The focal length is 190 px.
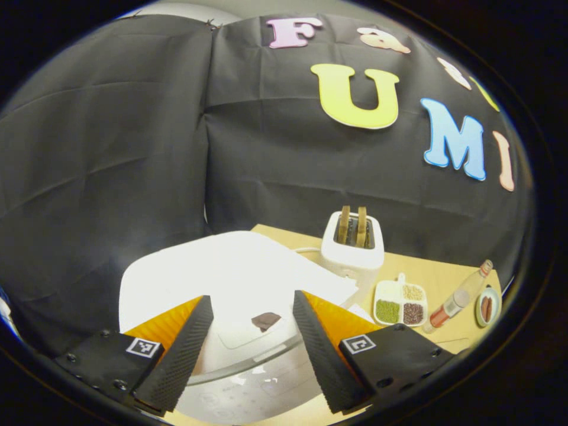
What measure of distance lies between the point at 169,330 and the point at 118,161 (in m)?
0.718

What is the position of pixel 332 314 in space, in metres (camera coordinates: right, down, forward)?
(0.037, 0.078, 0.111)

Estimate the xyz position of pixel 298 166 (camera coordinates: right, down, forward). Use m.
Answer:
(0.061, -0.207, 0.725)

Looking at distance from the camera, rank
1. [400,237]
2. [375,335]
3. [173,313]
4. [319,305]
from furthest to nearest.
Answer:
[400,237]
[319,305]
[173,313]
[375,335]

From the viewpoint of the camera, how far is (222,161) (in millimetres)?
814

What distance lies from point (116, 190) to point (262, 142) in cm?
62.5

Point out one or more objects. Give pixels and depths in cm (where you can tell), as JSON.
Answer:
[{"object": "bottle", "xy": [457, 296]}, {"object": "white rice cooker", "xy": [234, 278]}, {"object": "white toaster", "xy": [349, 251], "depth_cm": 34.4}]

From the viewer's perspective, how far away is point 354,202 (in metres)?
0.711

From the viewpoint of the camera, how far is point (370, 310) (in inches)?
14.22

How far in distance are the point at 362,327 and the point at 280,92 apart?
827mm

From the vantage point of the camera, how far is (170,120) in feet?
1.993

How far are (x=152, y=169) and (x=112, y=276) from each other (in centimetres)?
54.5

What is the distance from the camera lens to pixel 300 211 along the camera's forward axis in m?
0.801

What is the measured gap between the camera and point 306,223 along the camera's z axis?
81.5 cm

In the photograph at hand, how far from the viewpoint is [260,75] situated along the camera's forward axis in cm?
60.9

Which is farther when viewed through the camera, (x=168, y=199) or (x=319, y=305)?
(x=168, y=199)

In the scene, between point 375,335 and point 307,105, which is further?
point 307,105

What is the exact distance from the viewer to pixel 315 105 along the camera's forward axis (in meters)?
0.609
